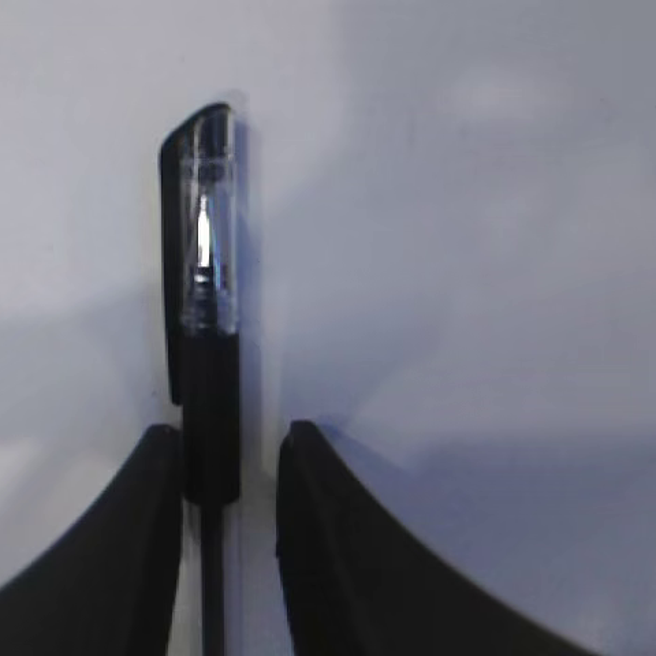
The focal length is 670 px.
### How big a vertical shift, in the gripper frame, aims the gripper at the pen at 207,315? No need to be exact.
up: 2 centimetres

### Estimate the distance between the camera and the pen at 207,315. No need to be exact.
12 centimetres

